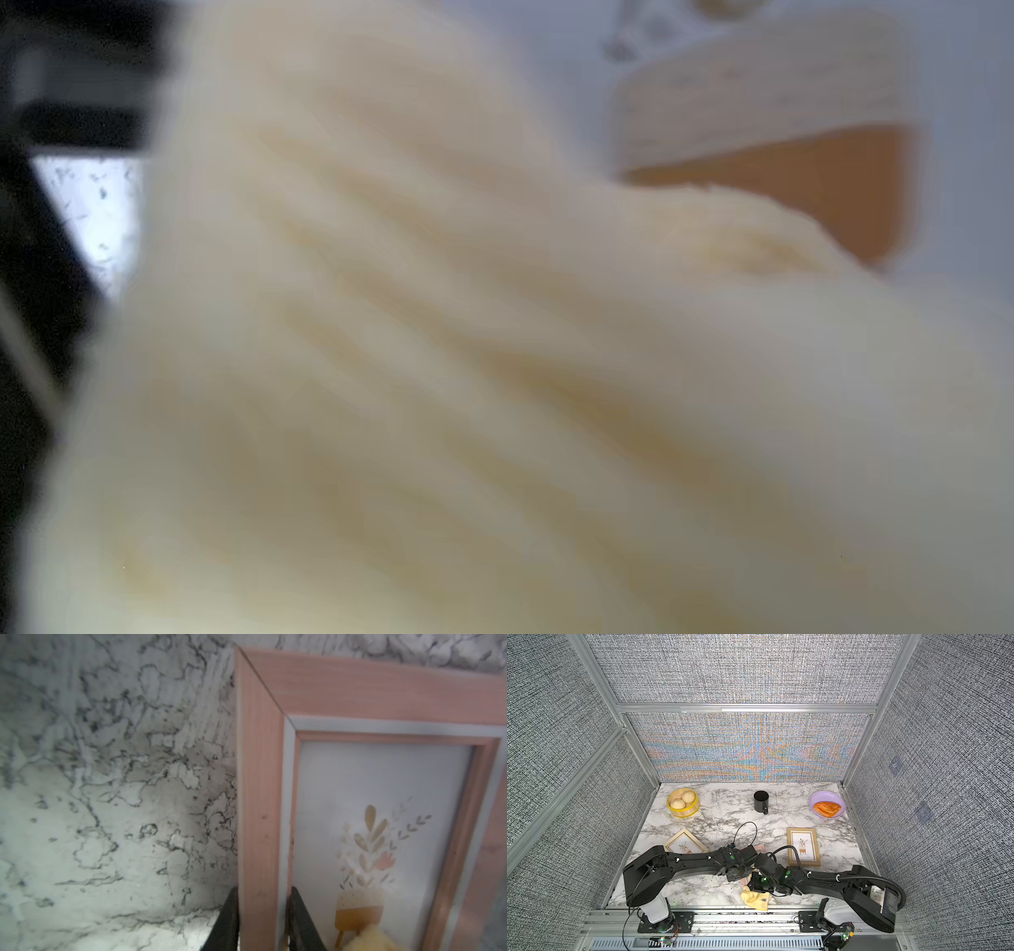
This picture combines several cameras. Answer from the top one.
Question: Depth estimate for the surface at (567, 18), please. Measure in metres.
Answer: 0.084 metres

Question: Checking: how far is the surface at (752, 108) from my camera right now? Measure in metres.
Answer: 0.077 metres

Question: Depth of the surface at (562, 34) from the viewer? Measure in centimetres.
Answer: 8.5 centimetres

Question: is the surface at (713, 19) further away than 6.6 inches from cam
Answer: nope

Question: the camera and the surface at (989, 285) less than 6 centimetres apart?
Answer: nope

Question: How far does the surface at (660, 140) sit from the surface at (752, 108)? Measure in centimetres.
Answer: 1.1 centimetres

